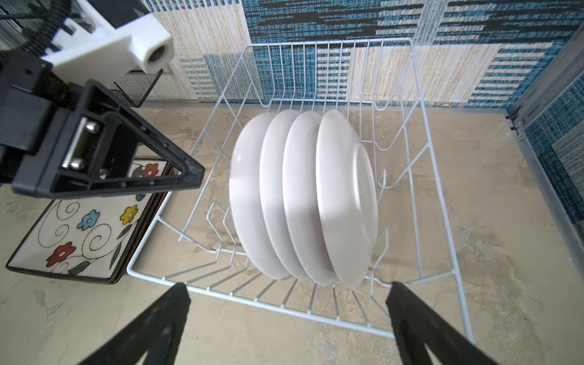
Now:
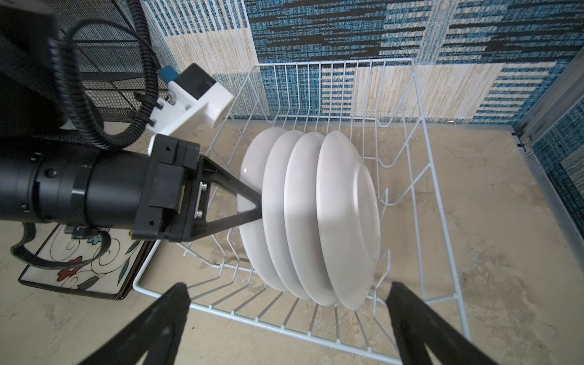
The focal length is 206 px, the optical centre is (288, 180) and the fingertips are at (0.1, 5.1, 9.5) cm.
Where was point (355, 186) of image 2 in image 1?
[354, 167]
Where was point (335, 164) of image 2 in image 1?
[334, 145]
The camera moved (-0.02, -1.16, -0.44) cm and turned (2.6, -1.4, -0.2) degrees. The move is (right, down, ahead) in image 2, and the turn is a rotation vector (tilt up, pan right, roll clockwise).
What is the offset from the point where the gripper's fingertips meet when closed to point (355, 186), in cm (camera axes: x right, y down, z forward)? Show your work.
In image 1: (354, 167)
Lens distortion: small
Without the rotation = (354, 167) rotated by (-2.6, 1.4, 0.2) degrees = (359, 177)
Parallax in y = 177 − 186 = -9 px, too small to triangulate
Depth ≈ 19.7 cm
Right of the camera = (x − centre x) × depth ÷ focal length = (355 − 288) × 19.7 ÷ 206 = 6.4 cm
Down from the camera = (y − centre y) × depth ÷ focal length = (186 − 180) × 19.7 ÷ 206 = 0.6 cm
Offset = (right, down, depth) − fingertips = (6.4, 0.6, 19.7) − (0.1, 5.1, 9.5) = (6.3, -4.5, 10.2) cm
Would the fingertips close on that exact spot? no
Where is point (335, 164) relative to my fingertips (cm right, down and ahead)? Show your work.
In image 1: (334, 145)
Lens distortion: small
Without the rotation = (334, 145) rotated by (-2.6, 1.4, 0.2) degrees = (339, 155)
Parallax in y = 155 − 164 = -9 px, too small to triangulate
Depth ≈ 19.3 cm
Right of the camera = (x − centre x) × depth ÷ focal length = (335 − 288) × 19.3 ÷ 206 = 4.4 cm
Down from the camera = (y − centre y) × depth ÷ focal length = (164 − 180) × 19.3 ÷ 206 = -1.5 cm
Offset = (right, down, depth) − fingertips = (4.4, -1.5, 19.3) − (0.1, 5.1, 9.5) = (4.3, -6.6, 9.8) cm
Would the fingertips close on that exact spot? no
